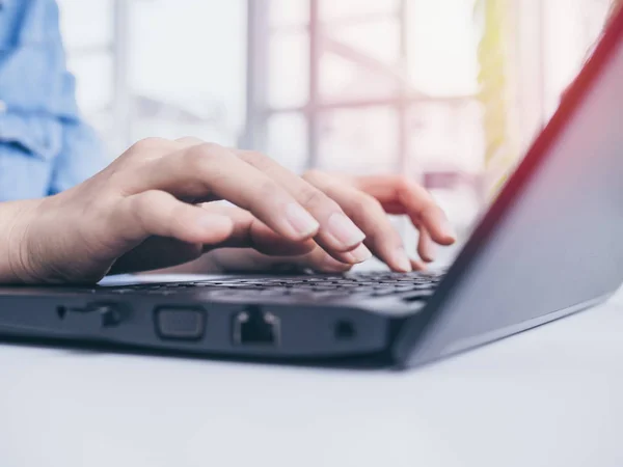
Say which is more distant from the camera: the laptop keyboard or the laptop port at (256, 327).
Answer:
laptop keyboard
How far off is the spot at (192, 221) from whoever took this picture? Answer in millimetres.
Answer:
381
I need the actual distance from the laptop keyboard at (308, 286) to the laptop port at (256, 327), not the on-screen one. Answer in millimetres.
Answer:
70
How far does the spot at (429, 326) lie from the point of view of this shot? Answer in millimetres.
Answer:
298
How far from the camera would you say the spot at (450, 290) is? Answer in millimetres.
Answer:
293
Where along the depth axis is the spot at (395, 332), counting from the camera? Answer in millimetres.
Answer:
305
